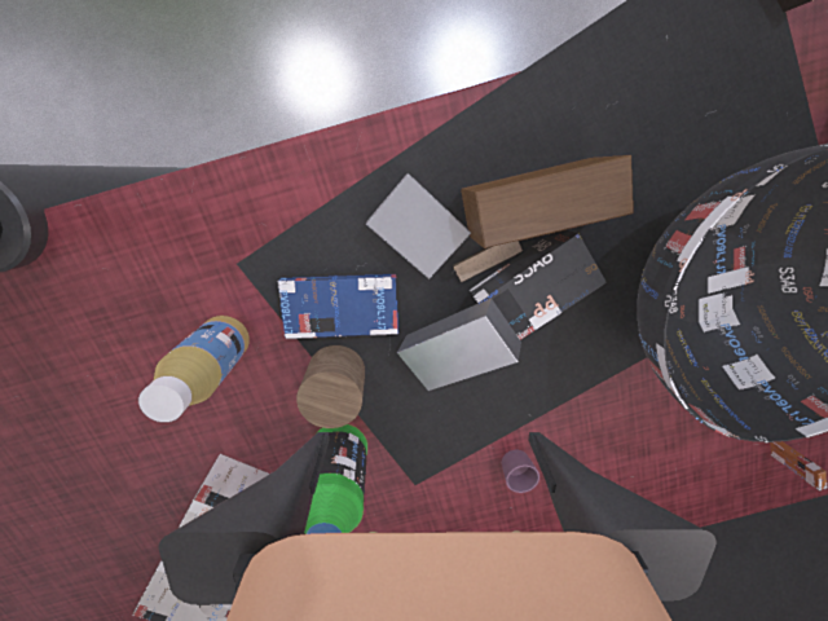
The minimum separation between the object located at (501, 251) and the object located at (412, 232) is 1.5 centimetres.
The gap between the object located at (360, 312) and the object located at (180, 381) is 3.9 centimetres.
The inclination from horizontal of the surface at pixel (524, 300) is 0°.
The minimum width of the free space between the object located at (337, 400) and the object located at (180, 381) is 6.2 centimetres.
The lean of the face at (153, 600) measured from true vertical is 90°.
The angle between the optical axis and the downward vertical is 19°.
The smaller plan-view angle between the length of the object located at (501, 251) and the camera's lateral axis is 27°.
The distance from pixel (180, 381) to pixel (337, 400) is 12.7 centimetres.
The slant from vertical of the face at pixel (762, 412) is 15°.
